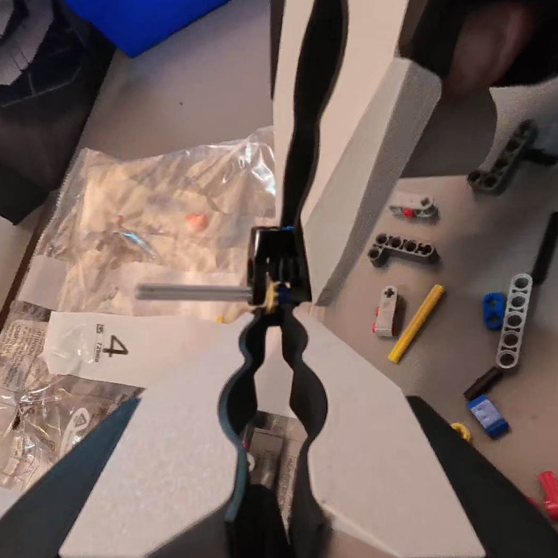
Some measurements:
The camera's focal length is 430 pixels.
(1) Distance of pixel (384,543) from the lens? Tell me briefly.
Solution: 5.8 cm or so.
(2) Distance of pixel (184,523) from the lens? Tell me briefly.
Solution: 6.1 cm or so.
(3) Distance of pixel (42,143) from the lens? Tell me briefly.
Solution: 48.1 cm or so.
(4) Distance of pixel (382,385) from the lens? Tell me briefly.
Solution: 9.5 cm or so.
(5) Distance of pixel (155,11) from the lens? Tell me briefly.
Solution: 46.0 cm or so.
(6) Distance of pixel (439,216) from the lens? Tell me briefly.
Solution: 21.6 cm or so.
